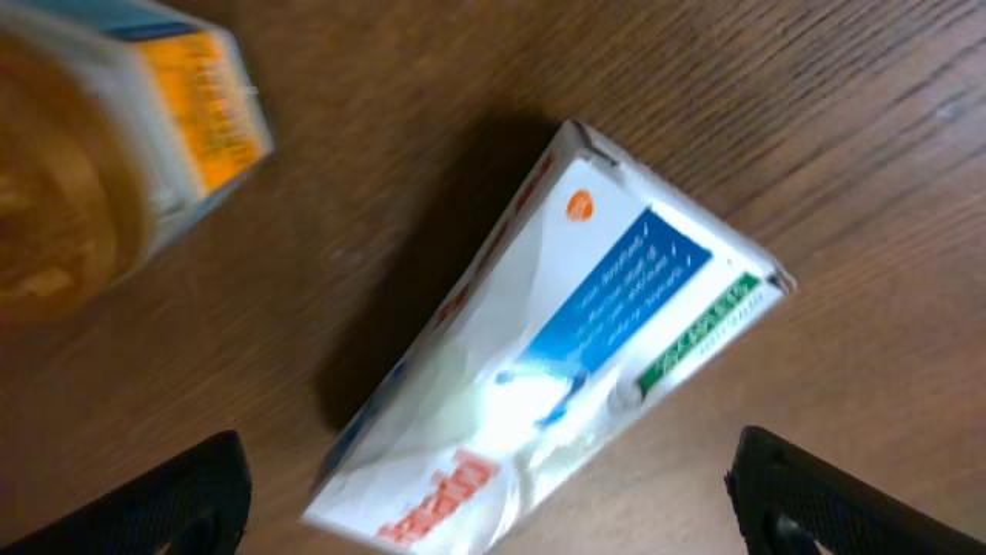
What move in the plane normal to the approach direction makes the tool tip face the Panadol box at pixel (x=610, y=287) head-on? Answer in a sentence. Slide 0.8 in right and 1.3 in up.
Give me the depth of the Panadol box. Tell me briefly. Depth: 3.5 in.
